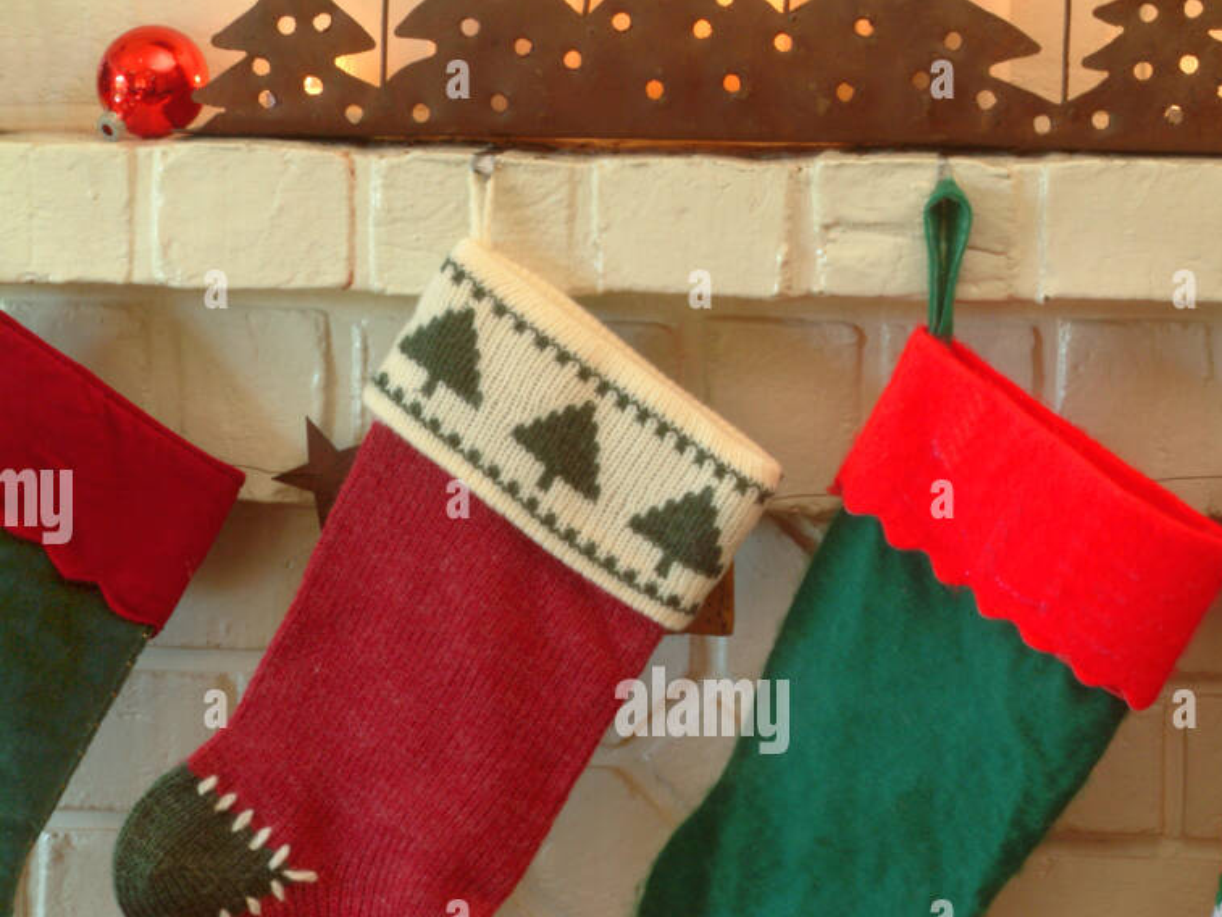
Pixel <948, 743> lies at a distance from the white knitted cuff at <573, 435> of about 23 cm.
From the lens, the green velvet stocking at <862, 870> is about 133 cm away.
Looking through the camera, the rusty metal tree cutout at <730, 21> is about 132 cm away.
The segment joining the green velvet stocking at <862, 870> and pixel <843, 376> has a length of 25 cm.
